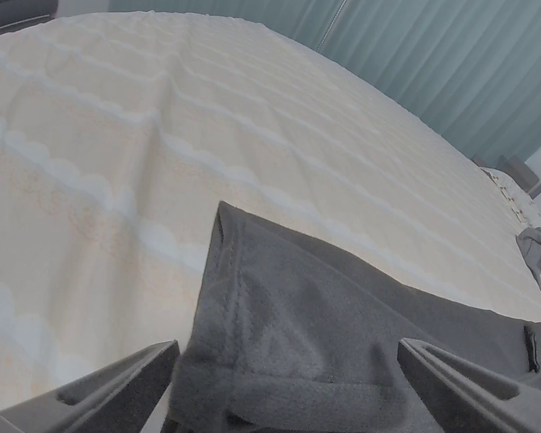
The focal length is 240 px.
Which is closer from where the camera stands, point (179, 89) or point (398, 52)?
point (179, 89)

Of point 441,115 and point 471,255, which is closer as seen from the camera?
point 471,255

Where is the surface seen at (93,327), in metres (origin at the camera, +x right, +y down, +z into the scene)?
(-0.071, 0.043, 0.076)

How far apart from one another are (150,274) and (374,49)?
1.622 m

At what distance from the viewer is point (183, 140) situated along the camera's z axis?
17.2 centimetres

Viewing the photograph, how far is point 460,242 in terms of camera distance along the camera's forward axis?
0.276m

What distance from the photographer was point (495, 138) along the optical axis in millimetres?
1211

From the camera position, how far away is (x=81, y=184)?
11.3 cm

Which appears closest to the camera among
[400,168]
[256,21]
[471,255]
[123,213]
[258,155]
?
[123,213]

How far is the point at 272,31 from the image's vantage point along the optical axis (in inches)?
37.30

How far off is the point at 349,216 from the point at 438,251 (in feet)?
0.437

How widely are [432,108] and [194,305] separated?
5.749ft

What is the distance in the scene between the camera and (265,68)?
40.4cm

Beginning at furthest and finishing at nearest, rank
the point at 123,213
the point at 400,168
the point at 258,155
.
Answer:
1. the point at 400,168
2. the point at 258,155
3. the point at 123,213

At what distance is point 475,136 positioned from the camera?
1.258m

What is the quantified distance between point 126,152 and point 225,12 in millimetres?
1692

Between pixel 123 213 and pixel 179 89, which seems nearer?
pixel 123 213

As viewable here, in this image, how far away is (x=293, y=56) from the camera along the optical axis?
2.068 feet

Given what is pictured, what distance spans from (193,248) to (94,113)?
0.456 feet

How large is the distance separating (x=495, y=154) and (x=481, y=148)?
0.145 m

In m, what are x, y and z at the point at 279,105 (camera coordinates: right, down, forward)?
(0.010, -0.147, 0.299)

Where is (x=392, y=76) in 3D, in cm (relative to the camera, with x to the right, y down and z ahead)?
(73.2, -87.3, 123.5)

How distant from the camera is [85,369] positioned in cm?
6.6
